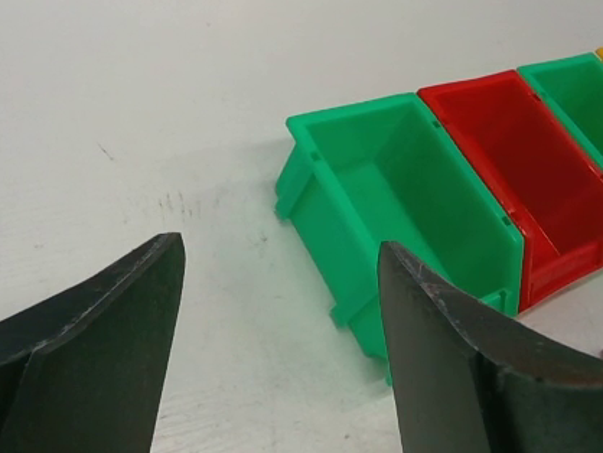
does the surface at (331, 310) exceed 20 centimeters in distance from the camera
Yes.
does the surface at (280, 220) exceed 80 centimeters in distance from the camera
No.
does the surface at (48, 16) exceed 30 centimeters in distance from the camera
Yes.
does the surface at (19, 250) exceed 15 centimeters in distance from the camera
Yes.
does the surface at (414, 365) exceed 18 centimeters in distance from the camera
No.
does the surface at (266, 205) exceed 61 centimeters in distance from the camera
No.
